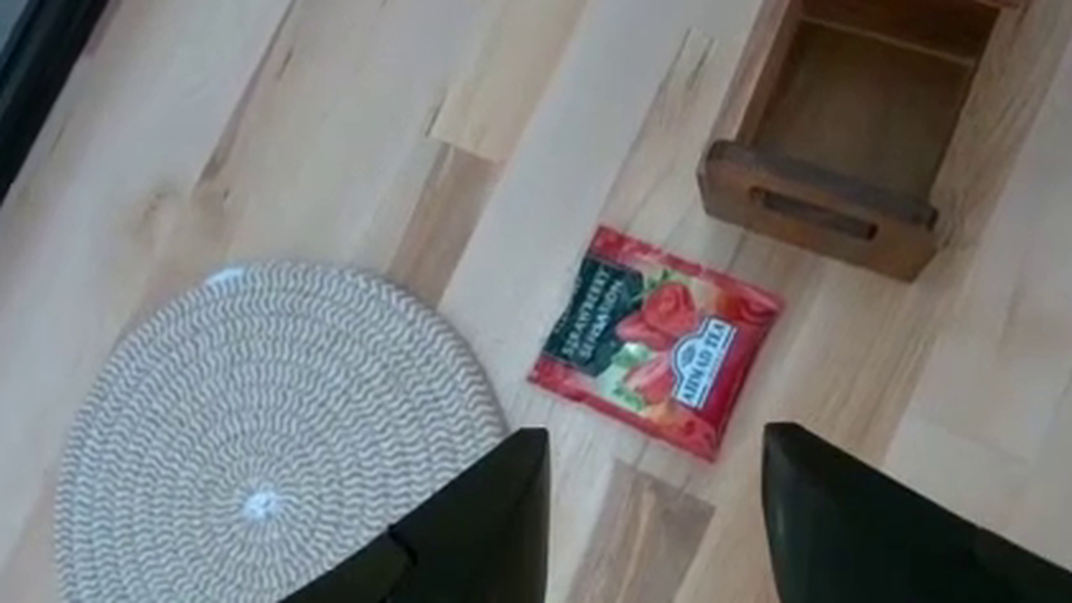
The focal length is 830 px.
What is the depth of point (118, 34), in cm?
38.6
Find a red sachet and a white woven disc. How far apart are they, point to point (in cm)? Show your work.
Red sachet: pixel (663, 326), depth ≈ 30.4 cm
White woven disc: pixel (289, 408), depth ≈ 32.7 cm
Offset across the image ≈ 15.0 cm
Depth offset = 32.7 − 30.4 = 2.3 cm
Total distance = √(offset across the image² + depth offset²) = √(15.0² + 2.3²) = 15.2 cm
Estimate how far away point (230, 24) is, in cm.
37.3
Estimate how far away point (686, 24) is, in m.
0.33
